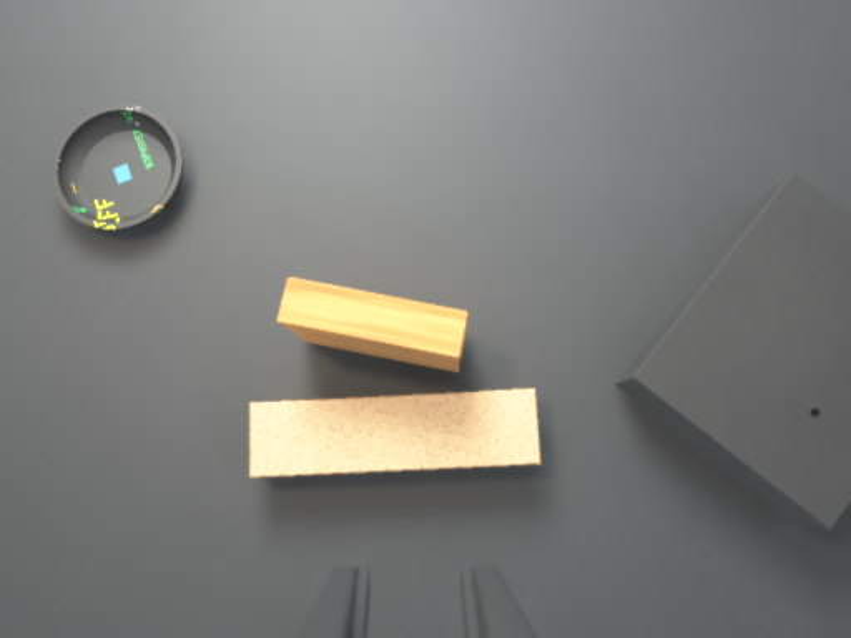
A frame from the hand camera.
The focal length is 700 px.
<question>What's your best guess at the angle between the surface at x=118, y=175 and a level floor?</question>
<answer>About 0°.</answer>
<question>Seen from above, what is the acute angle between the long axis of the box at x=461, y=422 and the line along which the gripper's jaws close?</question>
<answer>About 2°.</answer>
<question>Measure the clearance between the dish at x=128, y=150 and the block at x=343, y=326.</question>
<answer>About 10 centimeters.</answer>
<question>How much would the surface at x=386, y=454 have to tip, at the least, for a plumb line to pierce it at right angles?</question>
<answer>About 0°.</answer>
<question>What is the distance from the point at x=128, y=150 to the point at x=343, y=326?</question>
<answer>About 19 centimeters.</answer>
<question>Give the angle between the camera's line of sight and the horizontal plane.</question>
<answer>About 79°.</answer>
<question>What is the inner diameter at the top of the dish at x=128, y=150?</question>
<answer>About 7 centimeters.</answer>
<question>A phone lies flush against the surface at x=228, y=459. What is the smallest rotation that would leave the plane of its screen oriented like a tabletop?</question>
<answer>About 0°.</answer>
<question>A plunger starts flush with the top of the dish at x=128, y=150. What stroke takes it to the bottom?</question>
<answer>About 1 centimeter.</answer>
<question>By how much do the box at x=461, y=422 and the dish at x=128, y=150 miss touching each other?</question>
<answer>About 12 centimeters.</answer>
